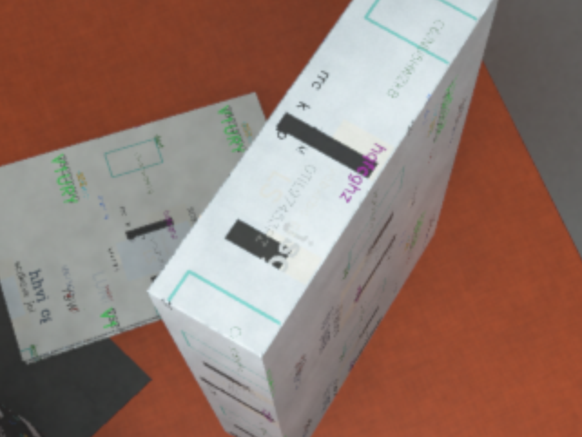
Query: Which of the box located at x=330, y=202 or the book located at x=104, y=222 is the shorter distance from the camera? Reply in plain English.
Result: Between the book located at x=104, y=222 and the box located at x=330, y=202, the nearer to the camera turns out to be the box.
Query: Guess how far the spot at pixel x=202, y=174 is from the lens. Reply in plain English.
Result: From where the picture was taken, the spot at pixel x=202, y=174 is about 77.0 centimetres away.
Query: Which is nearer to us in this shot, the spot at pixel x=428, y=49 or the spot at pixel x=107, y=267? Reply in plain English.
Result: In the comparison between the spot at pixel x=428, y=49 and the spot at pixel x=107, y=267, the closer to the camera is the spot at pixel x=428, y=49.
Query: From where this photo was taken, how far away is the spot at pixel x=245, y=358? Reply in plain English.
Result: The estimated depth of the spot at pixel x=245, y=358 from the camera is 42.2 centimetres.
Query: Does the spot at pixel x=207, y=407 lie beyond 160 centimetres of the camera? True or false?
Result: false
